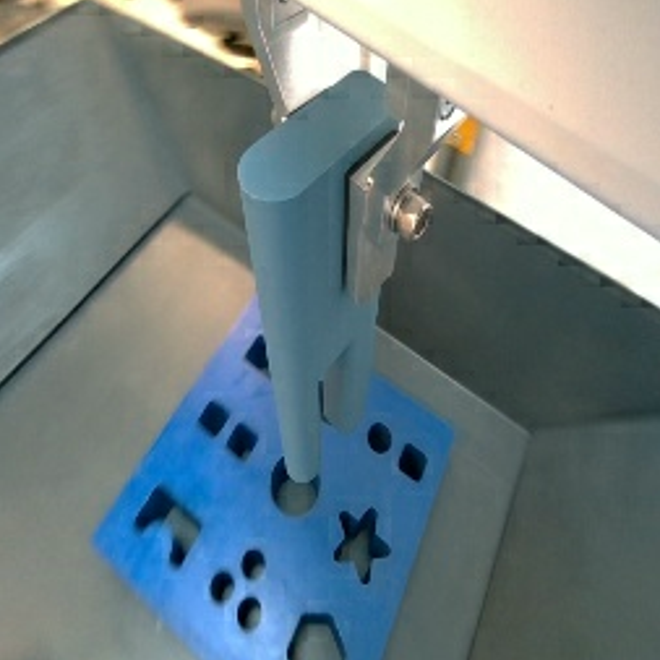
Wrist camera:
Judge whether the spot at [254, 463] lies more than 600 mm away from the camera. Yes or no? No
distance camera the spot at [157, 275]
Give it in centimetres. 50.2
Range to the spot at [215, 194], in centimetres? 54.2
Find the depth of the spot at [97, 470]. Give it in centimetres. 39.4
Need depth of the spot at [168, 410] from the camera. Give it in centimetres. 42.5
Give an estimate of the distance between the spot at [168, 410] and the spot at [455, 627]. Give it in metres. 0.316
